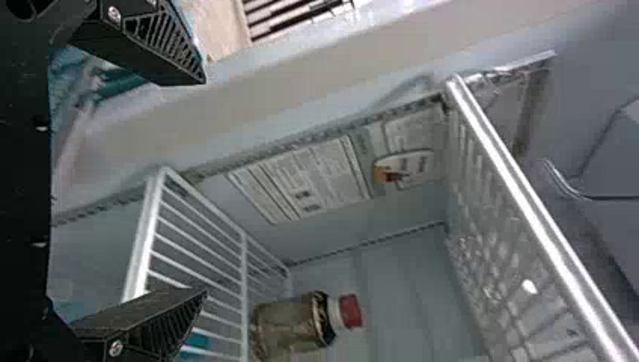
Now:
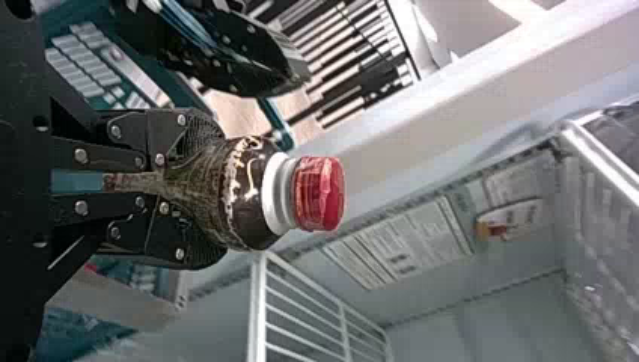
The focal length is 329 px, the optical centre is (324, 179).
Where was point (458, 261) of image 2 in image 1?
[357, 204]
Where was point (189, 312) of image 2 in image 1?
[80, 227]
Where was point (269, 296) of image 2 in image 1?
[162, 209]
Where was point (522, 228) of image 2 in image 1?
[414, 177]
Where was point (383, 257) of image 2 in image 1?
[287, 191]
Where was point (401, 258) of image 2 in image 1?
[305, 195]
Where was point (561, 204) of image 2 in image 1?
[446, 158]
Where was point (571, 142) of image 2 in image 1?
[451, 91]
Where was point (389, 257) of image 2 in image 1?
[293, 192]
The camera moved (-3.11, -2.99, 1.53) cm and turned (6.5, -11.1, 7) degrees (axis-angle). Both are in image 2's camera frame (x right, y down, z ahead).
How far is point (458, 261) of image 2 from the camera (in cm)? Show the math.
Match in image 1: (357, 204)
Lens distortion: small
With the camera's turn undone = (357, 204) rotated by (-6.5, 11.1, -7) degrees = (430, 235)
Parallax in x = 430 - 458 = -28 px
Pixels from centre = 430 - 324 = 106 px
Depth = (focal length * move right - pixels from centre * move ahead) / parallax = (329 * (-3.11) - 106 * 1.53) / (-28) = (-1023.19 - 162.18) / (-28) = -1185.37 / (-28) = 42.3 cm
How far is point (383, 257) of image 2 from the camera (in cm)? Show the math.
Match in image 1: (287, 191)
Lens distortion: small
With the camera's turn undone = (287, 191) rotated by (-6.5, 11.1, -7) degrees = (355, 229)
Parallax in x = 355 - 383 = -28 px
Pixels from centre = 355 - 324 = 31 px
Depth = (focal length * move right - pixels from centre * move ahead) / parallax = (329 * (-3.11) - 31 * 1.53) / (-28) = (-1023.19 - 47.43) / (-28) = -1070.62 / (-28) = 38.2 cm
